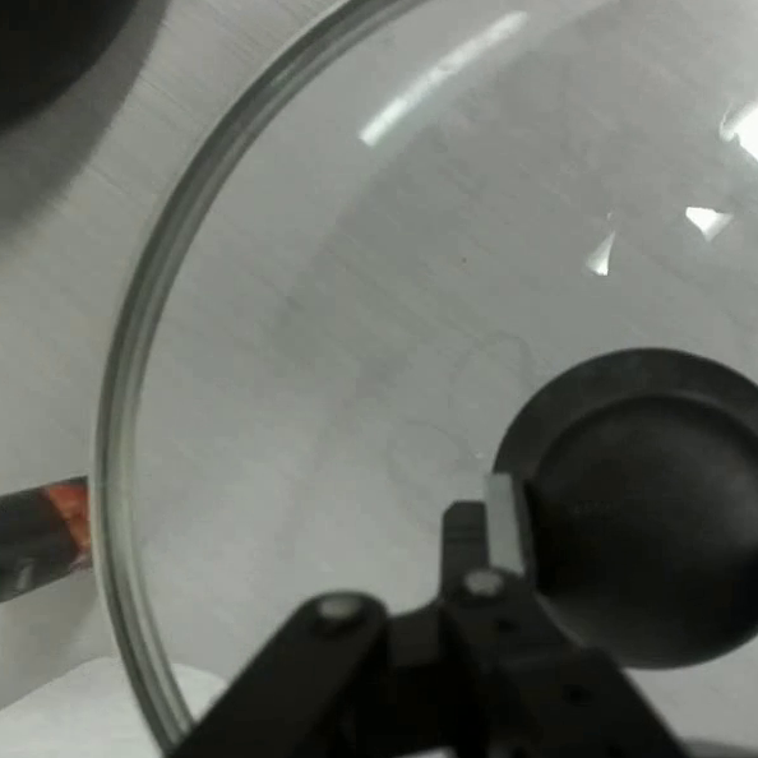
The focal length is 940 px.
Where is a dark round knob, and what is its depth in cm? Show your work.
Position in the image: (651, 445)
Endpoints: (612, 354), (719, 653)
Apparent span = √((719 − 612)² + (653 − 354)²) = 318 px
True span ≈ 5.5 cm
Depth = focal length × true span / apparent span = 940 × 5.5 / 318 = 16.3 cm
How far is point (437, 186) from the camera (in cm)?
38.7
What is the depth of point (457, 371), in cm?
39.2
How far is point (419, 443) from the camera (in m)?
0.398
